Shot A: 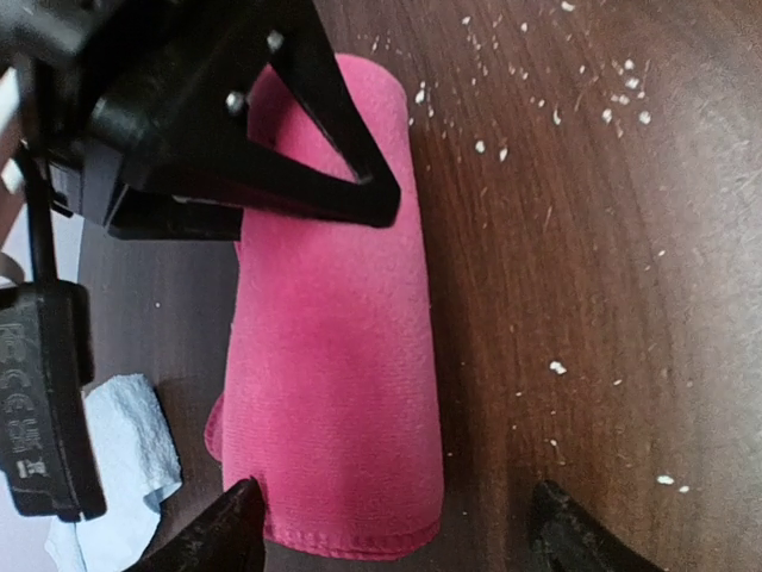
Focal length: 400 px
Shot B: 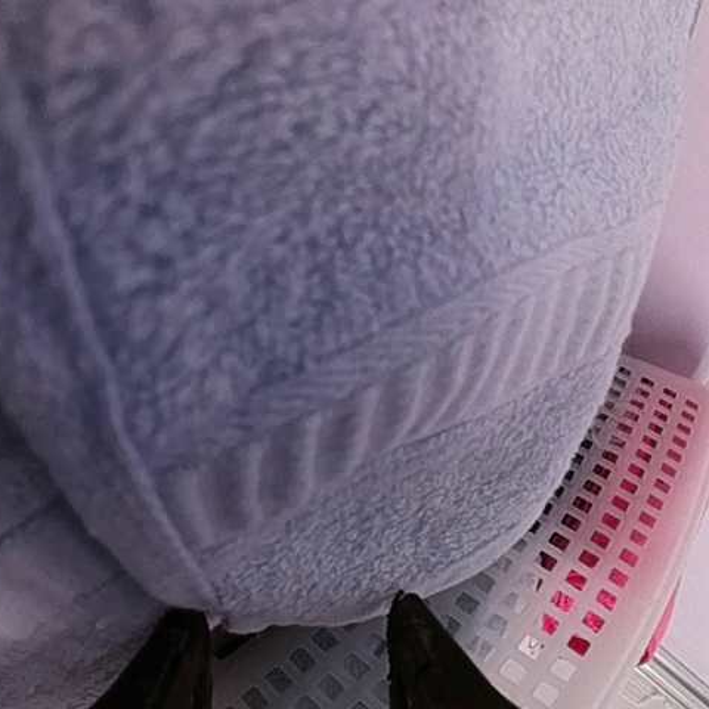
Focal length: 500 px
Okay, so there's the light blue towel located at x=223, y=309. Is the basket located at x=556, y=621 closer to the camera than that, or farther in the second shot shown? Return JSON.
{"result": "farther"}
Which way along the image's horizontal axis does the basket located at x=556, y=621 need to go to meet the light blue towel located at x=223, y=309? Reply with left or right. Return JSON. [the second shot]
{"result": "left"}
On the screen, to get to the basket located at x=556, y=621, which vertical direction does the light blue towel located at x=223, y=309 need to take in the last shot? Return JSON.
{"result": "down"}
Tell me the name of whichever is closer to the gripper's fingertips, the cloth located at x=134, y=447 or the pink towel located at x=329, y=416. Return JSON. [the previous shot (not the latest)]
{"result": "pink towel"}
